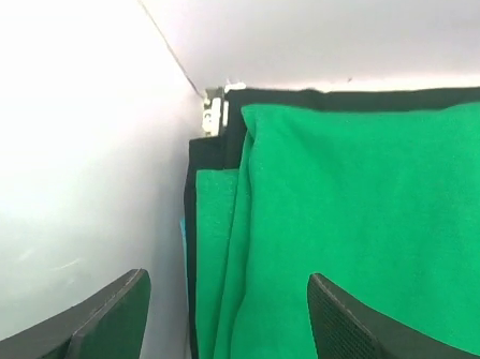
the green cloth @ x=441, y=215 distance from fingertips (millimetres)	115
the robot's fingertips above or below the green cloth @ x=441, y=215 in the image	below
